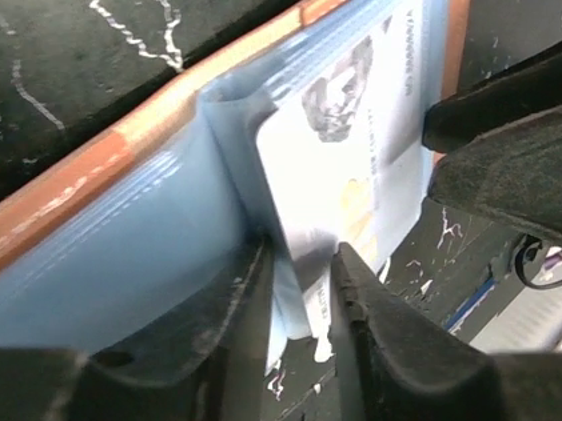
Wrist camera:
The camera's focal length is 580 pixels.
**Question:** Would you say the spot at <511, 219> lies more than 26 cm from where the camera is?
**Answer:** no

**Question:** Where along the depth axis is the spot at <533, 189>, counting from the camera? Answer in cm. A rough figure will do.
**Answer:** about 14 cm

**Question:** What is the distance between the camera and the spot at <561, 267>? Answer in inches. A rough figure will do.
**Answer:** about 17 in

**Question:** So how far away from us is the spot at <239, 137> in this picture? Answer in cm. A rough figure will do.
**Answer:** about 11 cm

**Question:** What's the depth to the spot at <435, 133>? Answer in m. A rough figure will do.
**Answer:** about 0.16 m

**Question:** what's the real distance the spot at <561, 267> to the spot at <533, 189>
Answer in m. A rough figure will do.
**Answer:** about 0.33 m

